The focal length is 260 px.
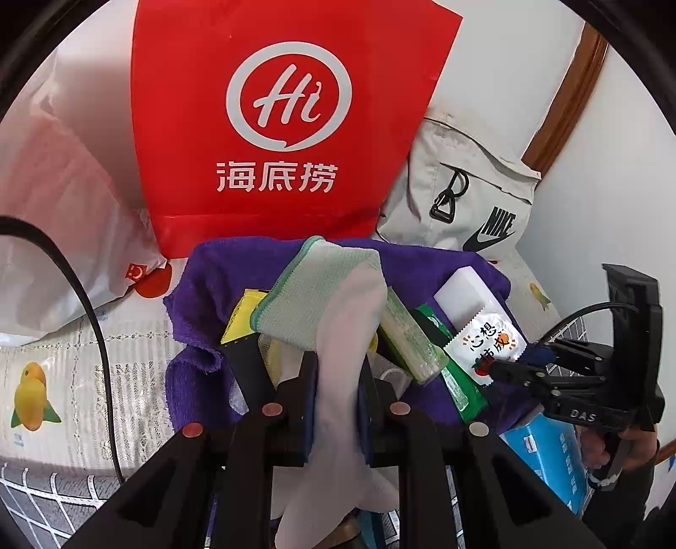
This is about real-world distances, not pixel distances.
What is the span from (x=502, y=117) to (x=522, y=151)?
0.164m

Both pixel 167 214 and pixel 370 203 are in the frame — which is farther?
pixel 370 203

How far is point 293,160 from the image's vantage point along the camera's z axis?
0.583 feet

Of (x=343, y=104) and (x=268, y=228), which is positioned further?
(x=268, y=228)

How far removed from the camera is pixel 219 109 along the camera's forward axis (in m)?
0.126

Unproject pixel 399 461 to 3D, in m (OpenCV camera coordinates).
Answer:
(0.019, 0.049, 0.063)

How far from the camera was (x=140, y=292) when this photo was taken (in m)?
0.189

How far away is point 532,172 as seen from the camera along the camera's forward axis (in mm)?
310

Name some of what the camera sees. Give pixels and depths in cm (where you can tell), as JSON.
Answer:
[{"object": "red paper bag", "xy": [287, 110], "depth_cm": 14.2}, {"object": "translucent plastic bag", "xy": [64, 203]}, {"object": "white glove", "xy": [342, 338], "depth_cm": 11.0}]

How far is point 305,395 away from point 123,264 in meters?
0.207

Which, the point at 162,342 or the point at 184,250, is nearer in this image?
the point at 162,342

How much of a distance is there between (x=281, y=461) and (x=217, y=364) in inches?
4.04

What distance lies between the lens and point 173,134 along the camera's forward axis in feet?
0.422

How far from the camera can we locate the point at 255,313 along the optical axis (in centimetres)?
13.3

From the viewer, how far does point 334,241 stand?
0.242 m

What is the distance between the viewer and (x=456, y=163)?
242 mm

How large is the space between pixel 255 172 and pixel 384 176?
0.113 metres

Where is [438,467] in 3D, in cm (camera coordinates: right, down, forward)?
(2.6, 4.3, 5.0)
